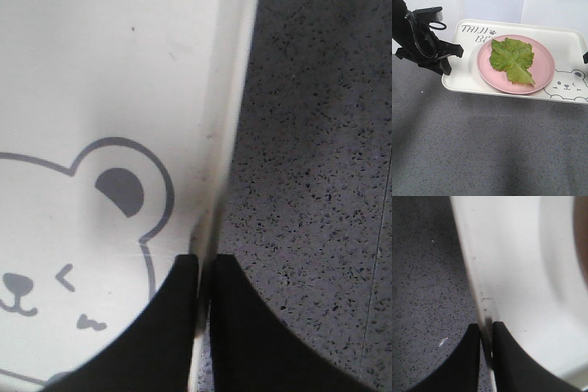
The winking bear drawing at pixel (x=27, y=270) — depth in centimeters? Answer in JSON.
Answer:
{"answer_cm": 15.3}
I'd like the distance from the camera to the spot at pixel (x=306, y=176). (Unit: centimeters) Answer in JSON.
Answer:
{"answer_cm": 26.2}
Pick the farther one: the spot at pixel (x=173, y=186) or the spot at pixel (x=321, y=264). Answer in JSON.
Answer:
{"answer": "spot at pixel (x=321, y=264)"}
